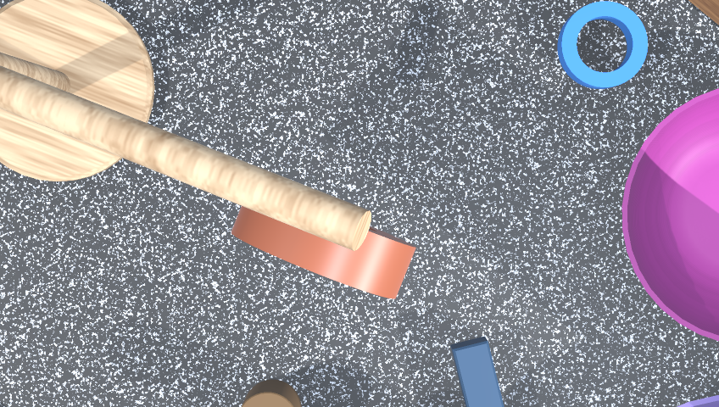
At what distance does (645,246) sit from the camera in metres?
0.859

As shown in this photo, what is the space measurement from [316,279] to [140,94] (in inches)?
5.80

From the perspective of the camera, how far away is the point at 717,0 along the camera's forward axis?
1.750 metres

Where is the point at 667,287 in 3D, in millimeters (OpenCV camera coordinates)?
(175, 47, 859)

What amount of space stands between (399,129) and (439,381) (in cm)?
14.9

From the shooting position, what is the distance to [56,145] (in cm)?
86.4

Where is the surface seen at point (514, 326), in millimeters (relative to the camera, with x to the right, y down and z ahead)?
(90, 71, 880)

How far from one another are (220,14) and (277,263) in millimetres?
148

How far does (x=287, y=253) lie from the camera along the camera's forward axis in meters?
0.492

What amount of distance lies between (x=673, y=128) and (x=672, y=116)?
0.012 m

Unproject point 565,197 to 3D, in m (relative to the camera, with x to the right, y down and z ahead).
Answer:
(0.120, -0.003, 0.878)

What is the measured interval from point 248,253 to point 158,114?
9.6 centimetres

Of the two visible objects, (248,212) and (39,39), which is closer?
(248,212)

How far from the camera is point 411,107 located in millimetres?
877

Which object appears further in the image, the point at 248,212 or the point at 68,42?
the point at 68,42

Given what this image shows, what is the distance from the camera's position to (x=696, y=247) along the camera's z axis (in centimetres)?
87.5

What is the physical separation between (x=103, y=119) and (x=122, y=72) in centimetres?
37.7

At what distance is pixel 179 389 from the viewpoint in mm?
881

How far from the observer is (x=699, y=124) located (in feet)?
2.822

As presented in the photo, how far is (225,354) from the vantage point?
2.888 feet
